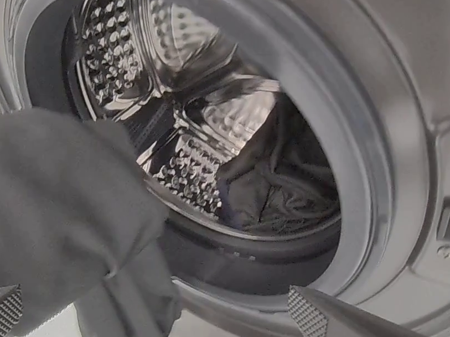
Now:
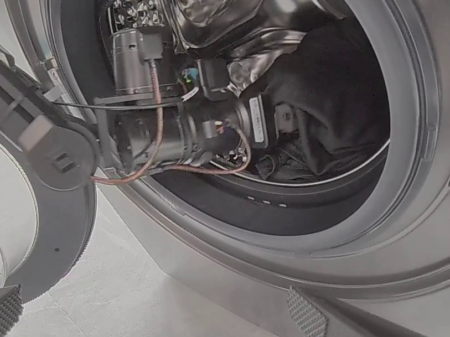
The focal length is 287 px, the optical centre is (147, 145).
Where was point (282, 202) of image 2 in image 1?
[248, 254]
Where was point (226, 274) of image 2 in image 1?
[198, 321]
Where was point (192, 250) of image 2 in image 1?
hidden
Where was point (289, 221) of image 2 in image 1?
[253, 277]
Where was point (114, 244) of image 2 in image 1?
hidden
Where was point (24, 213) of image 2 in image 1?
out of view
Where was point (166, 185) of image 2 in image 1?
hidden
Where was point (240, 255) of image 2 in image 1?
[209, 307]
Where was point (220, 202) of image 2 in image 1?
[187, 255]
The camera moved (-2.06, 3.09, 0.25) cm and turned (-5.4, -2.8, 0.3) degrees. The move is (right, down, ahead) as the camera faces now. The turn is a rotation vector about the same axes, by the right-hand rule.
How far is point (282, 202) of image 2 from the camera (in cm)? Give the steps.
Same point in image 1: (248, 254)
Lens distortion: too large to triangulate
Depth by eye ≈ 28.1 cm
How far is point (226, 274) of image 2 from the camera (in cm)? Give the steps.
Same point in image 1: (198, 321)
Lens distortion: too large to triangulate
Depth by eye ≈ 38.0 cm
